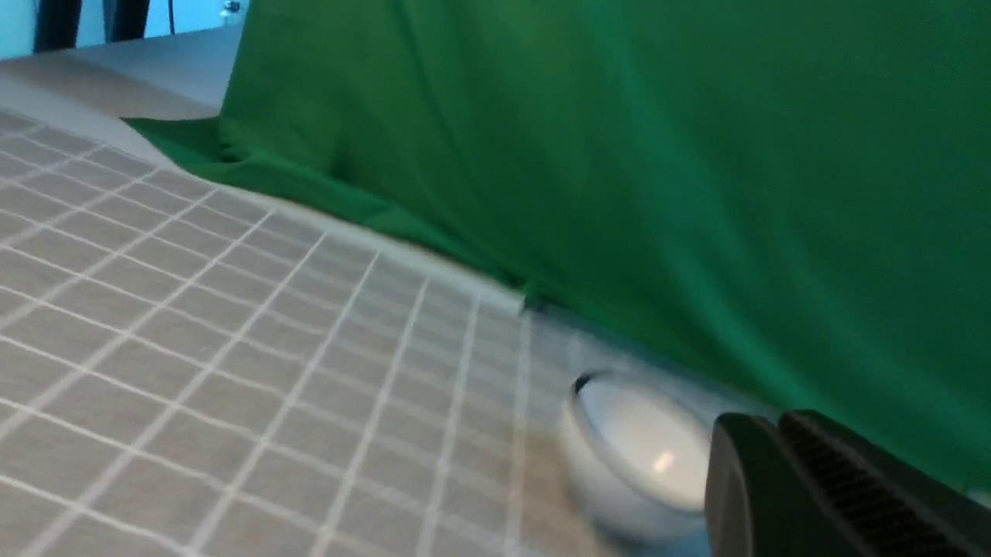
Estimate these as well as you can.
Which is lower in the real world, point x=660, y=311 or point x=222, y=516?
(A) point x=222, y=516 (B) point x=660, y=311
A
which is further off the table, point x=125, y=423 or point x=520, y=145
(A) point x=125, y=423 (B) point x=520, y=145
B
